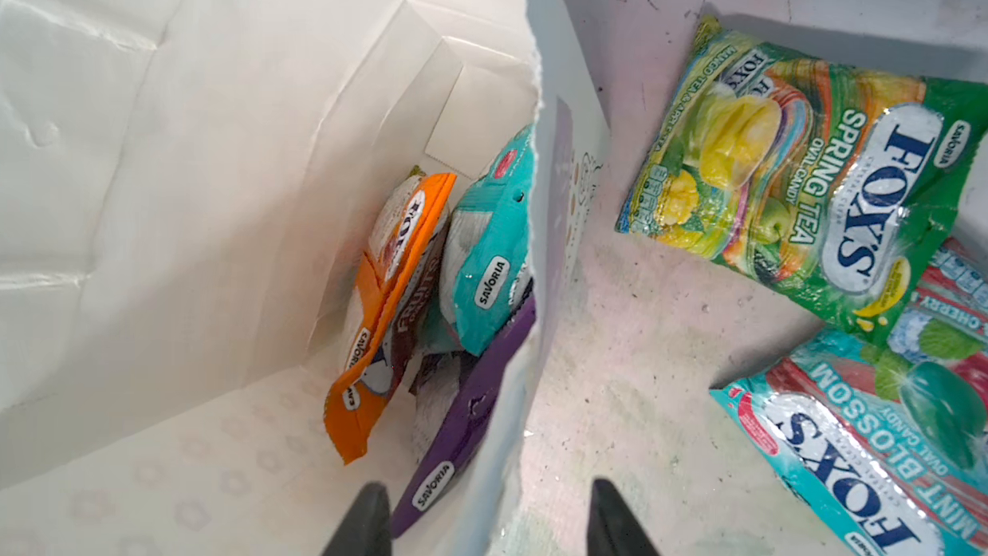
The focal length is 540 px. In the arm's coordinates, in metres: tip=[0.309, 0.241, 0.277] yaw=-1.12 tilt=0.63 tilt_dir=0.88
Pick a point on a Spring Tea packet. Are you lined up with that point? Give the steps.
Spring Tea packet: at (820, 183)
Going straight down, the gripper lands at: (593, 327)
Offset right in the image ≈ 0.122 m
Offset up in the image ≈ 0.078 m
Image right, in the arm's axes = (cos(yaw), sin(yaw)) = (cos(-1.12), sin(-1.12)) = (0.436, -0.900)
Image up, in the arm's axes = (-sin(yaw), cos(yaw)) = (0.900, 0.436)
Move = offset right * image right + offset up * image up = 0.122 * (0.436, -0.900) + 0.078 * (0.900, 0.436) = (0.123, -0.076) m
New position = tip + move = (0.309, 0.241) + (0.123, -0.076) = (0.432, 0.165) m
Distance to move = sqrt(0.123^2 + (-0.076)^2) = 0.145 m
Lined up (within 0.02 m)? 0.145 >= 0.02, so no
